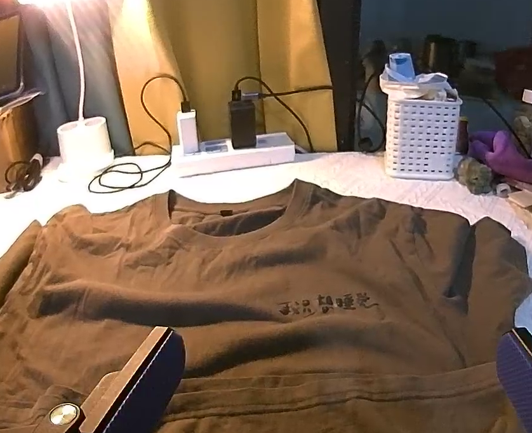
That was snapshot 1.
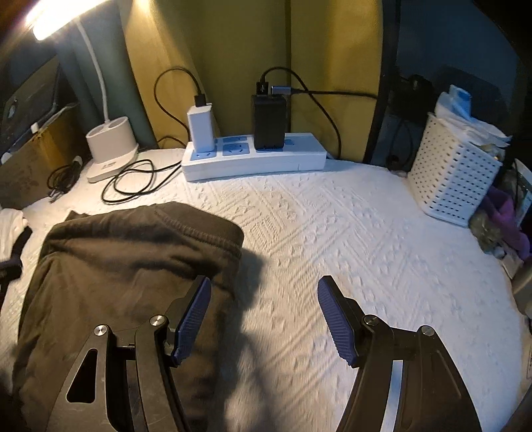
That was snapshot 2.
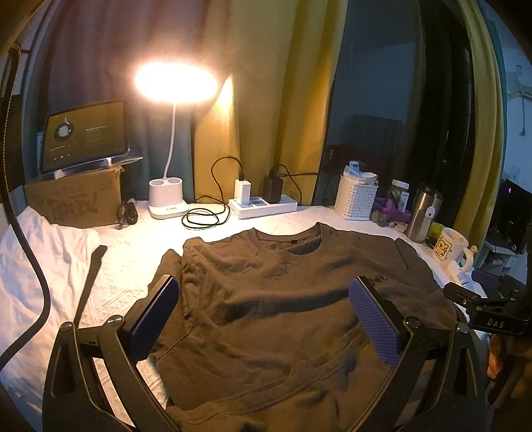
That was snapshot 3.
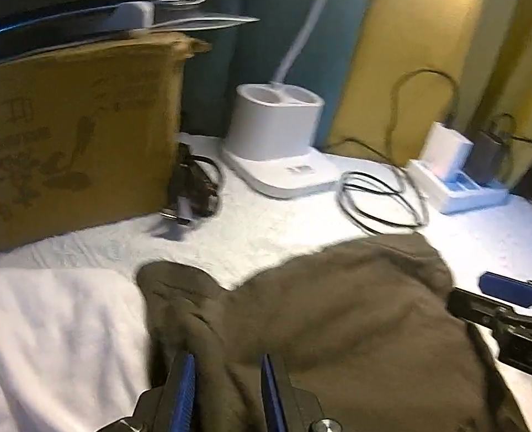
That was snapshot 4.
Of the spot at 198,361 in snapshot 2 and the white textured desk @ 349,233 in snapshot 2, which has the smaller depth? the spot at 198,361 in snapshot 2
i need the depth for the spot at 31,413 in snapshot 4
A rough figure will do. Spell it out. ten centimetres
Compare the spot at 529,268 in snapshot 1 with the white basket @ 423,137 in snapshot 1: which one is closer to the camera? the spot at 529,268 in snapshot 1
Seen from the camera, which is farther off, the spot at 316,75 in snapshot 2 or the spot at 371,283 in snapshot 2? the spot at 316,75 in snapshot 2
